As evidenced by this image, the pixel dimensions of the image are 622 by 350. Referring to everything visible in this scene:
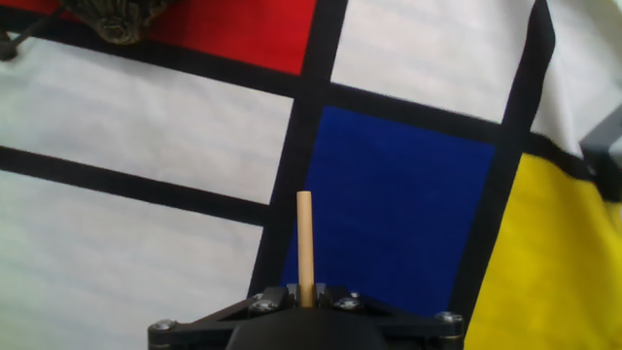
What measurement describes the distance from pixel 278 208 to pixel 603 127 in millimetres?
297

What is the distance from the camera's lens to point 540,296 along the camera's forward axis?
16.54 inches

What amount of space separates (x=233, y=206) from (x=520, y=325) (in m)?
0.296

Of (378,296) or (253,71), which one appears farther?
(378,296)

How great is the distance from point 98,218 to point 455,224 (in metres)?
0.323

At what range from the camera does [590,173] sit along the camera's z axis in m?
0.385

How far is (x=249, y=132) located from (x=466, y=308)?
0.862 feet

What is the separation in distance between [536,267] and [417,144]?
16.6cm

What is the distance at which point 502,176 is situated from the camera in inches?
15.89

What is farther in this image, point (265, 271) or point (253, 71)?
point (265, 271)

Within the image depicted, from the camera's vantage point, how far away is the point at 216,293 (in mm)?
406

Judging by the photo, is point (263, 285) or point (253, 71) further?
point (263, 285)

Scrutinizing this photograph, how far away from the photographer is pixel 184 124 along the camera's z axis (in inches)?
15.14

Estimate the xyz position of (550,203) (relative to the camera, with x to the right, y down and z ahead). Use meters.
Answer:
(0.219, 0.030, 0.408)

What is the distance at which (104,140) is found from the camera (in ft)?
1.257

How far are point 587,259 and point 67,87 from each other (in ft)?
1.610

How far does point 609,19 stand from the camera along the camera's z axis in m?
0.386

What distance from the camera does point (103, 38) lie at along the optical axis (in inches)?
13.59

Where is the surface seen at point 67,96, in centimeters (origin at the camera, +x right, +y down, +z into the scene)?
(-21.0, -6.3, 37.6)

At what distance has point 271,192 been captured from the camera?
1.301 ft

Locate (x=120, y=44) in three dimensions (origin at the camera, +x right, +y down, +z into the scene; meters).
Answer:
(-0.164, -0.107, 0.372)
